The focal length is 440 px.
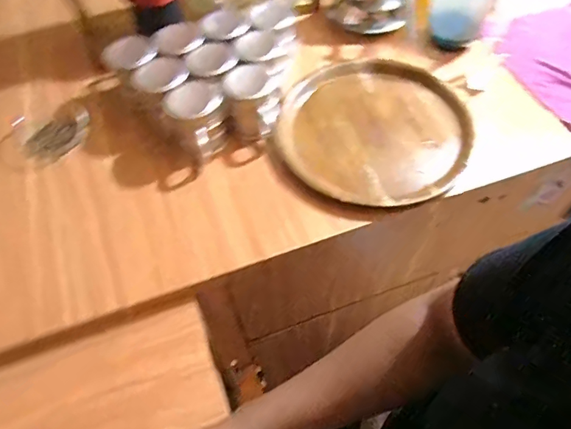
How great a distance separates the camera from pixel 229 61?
2.184ft

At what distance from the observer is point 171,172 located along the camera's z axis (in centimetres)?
64.8

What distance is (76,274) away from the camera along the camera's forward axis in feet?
1.88

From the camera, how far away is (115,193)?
2.075 feet

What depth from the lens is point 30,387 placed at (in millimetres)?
522

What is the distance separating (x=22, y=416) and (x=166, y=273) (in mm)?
223

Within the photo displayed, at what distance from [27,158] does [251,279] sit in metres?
0.42

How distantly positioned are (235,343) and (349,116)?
48.4 centimetres

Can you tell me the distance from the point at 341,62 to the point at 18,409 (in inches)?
26.80

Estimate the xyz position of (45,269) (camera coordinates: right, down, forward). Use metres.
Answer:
(-0.312, 0.072, 0.576)

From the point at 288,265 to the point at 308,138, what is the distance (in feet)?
0.84

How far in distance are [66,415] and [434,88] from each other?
2.267 ft

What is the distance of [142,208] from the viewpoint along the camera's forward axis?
0.62 metres

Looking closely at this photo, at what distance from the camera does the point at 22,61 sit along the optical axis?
87.5cm

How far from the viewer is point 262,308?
2.826 ft

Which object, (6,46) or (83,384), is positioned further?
(6,46)

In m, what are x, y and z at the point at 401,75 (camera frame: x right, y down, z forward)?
(0.195, -0.234, 0.744)

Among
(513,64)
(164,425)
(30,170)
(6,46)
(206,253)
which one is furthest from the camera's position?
(6,46)

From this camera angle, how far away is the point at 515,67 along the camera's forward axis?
2.439 feet

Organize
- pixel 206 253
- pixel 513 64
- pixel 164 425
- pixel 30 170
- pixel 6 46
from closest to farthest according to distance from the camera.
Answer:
pixel 164 425, pixel 206 253, pixel 30 170, pixel 513 64, pixel 6 46

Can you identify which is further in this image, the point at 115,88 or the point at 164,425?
the point at 115,88

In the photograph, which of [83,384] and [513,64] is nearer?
[83,384]

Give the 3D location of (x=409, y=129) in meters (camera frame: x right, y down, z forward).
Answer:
(0.192, -0.131, 0.684)
